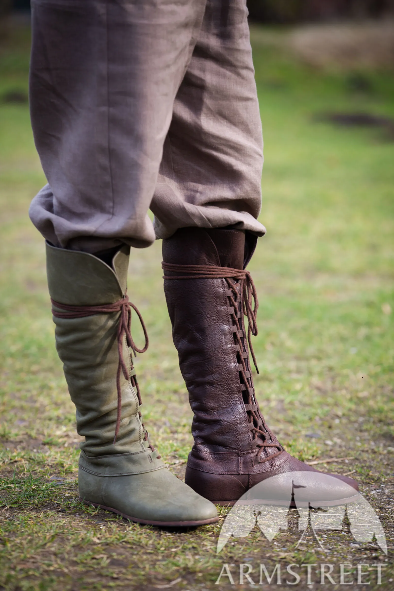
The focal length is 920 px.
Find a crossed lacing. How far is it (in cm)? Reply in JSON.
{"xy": [250, 311], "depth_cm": 141.1}
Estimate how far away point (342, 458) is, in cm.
157.9
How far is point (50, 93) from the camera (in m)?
1.228
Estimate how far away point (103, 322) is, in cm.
125.5
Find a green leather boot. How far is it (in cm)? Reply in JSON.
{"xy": [110, 395], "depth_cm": 127.3}
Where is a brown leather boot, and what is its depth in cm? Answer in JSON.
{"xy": [222, 365], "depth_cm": 134.3}
